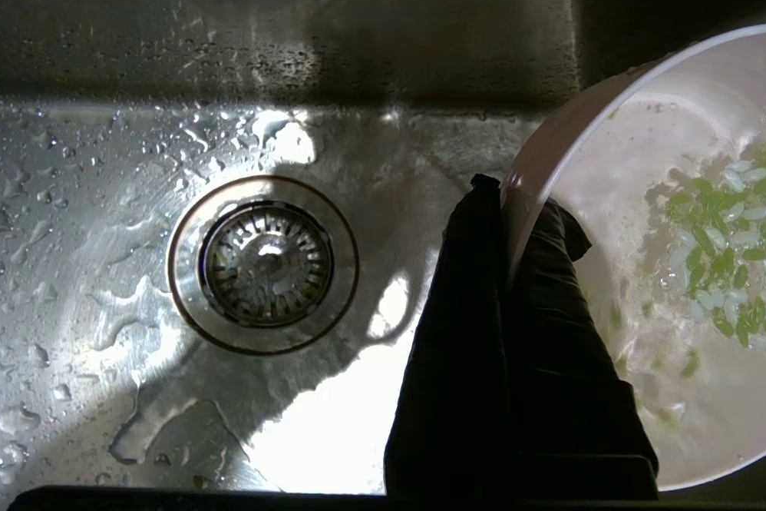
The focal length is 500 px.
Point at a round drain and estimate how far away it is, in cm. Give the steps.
Pixel: (263, 252)
Edge pixels: (174, 295), (352, 235)
Apparent size = sqrt((352 - 174)^2 + (295 - 235)^2) = 188 px
Physical size: about 11.6 cm
Depth = focal length * physical size / apparent size = 500 * 11.6 / 188 = 30.9 cm
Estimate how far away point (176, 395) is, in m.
0.31
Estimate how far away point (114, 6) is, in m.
0.21
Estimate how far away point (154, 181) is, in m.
0.30
